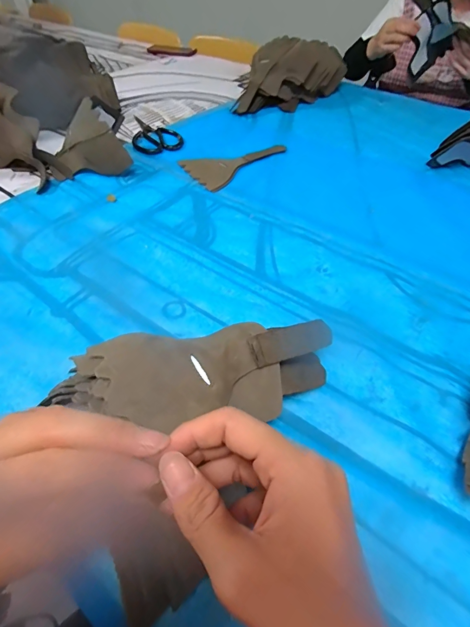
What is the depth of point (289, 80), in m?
0.801
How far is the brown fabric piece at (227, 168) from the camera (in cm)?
64.4
